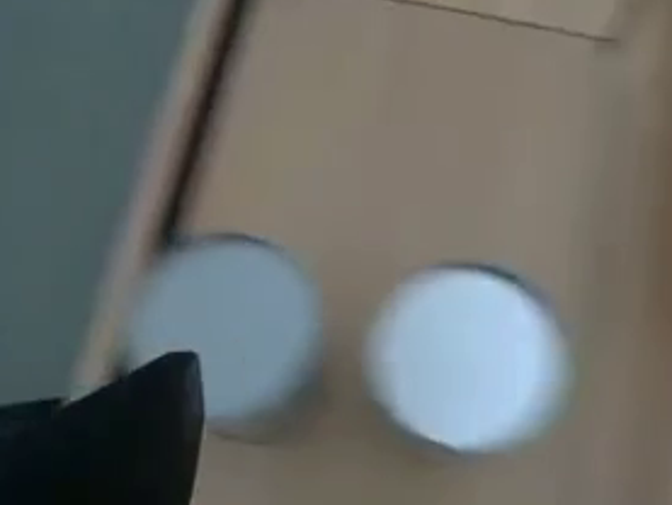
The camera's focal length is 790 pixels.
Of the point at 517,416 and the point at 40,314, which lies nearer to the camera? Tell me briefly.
It's the point at 517,416.

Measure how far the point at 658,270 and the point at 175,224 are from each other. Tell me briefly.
Roughly 264 millimetres in a straight line.

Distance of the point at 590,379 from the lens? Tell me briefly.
Looks like 408 millimetres.

